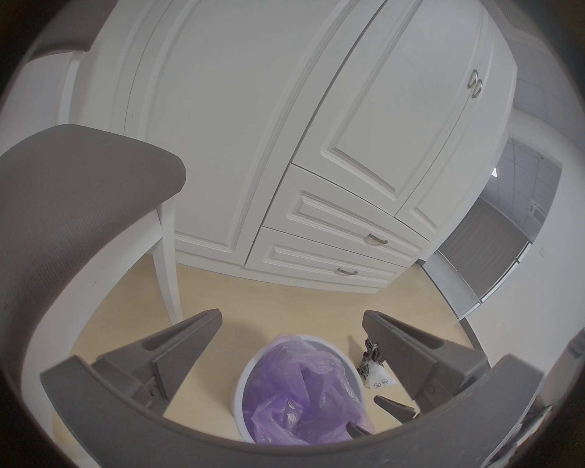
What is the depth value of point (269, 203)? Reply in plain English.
Roughly 39.1 cm from the viewpoint.
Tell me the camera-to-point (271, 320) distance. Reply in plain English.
I'd estimate 49.4 cm.
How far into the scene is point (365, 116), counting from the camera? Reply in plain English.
28.4 cm from the camera.
